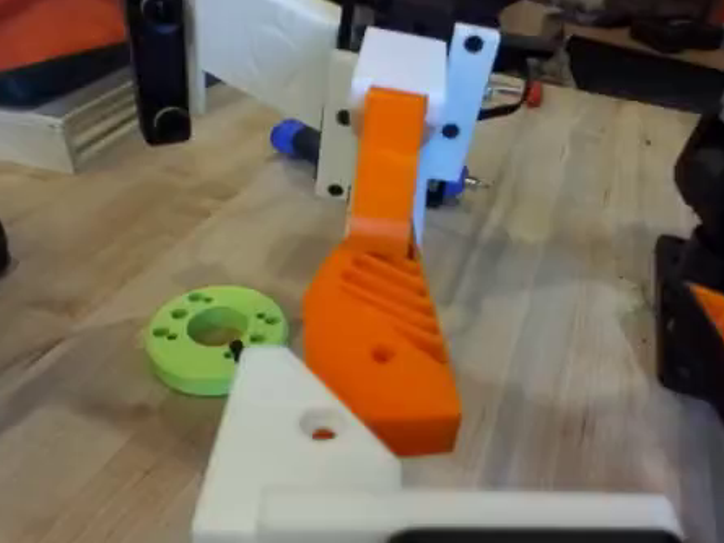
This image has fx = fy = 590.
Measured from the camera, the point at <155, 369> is 37.0 cm away.
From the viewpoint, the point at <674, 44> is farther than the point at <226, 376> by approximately 167.7 cm.
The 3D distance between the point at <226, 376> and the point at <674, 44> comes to 222.4 cm.
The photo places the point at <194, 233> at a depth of 50.9 cm.
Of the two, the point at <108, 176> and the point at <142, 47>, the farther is the point at <108, 176>.
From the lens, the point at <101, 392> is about 36.6 cm away.
